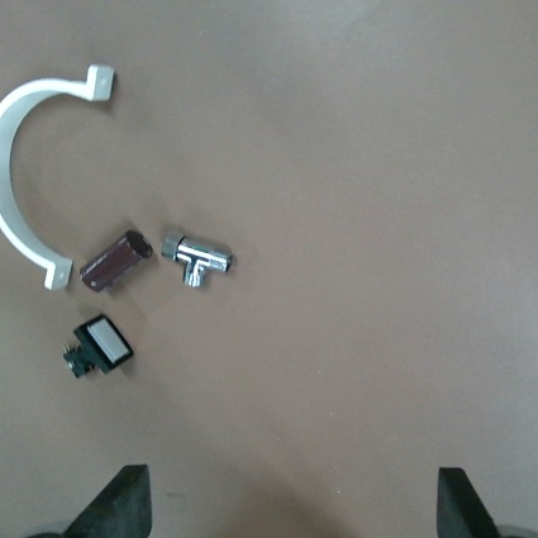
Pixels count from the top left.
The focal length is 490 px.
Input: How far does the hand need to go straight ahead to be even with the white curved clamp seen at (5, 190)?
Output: The forward distance from the fingertips along the approach axis to the white curved clamp seen at (5, 190) is 11.5 inches.
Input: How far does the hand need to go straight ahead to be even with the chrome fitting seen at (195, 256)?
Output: The forward distance from the fingertips along the approach axis to the chrome fitting seen at (195, 256) is 10.4 inches.
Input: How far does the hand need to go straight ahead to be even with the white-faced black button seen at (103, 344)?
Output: The forward distance from the fingertips along the approach axis to the white-faced black button seen at (103, 344) is 11.3 inches.
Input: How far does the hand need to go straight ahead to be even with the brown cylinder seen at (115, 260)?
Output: The forward distance from the fingertips along the approach axis to the brown cylinder seen at (115, 260) is 10.7 inches.
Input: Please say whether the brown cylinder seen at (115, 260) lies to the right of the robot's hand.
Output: No
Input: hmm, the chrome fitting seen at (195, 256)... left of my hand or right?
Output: To bring the tool in line with the chrome fitting seen at (195, 256), nudge it left.
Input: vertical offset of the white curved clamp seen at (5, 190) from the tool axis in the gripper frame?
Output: The up/down move of the end effector in its own frame that lines it up with the white curved clamp seen at (5, 190) is 5.7 inches up.
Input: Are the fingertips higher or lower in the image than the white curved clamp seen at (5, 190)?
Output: The fingertips are lower in the image.
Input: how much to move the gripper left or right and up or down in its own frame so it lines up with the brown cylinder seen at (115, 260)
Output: Aligning the claw with the brown cylinder seen at (115, 260) in the tool frame takes 6.8 inches left and 3.2 inches up.
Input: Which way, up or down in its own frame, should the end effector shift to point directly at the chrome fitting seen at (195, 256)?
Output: To aim directly at the chrome fitting seen at (195, 256), the end effector must shift, in its own frame, up.
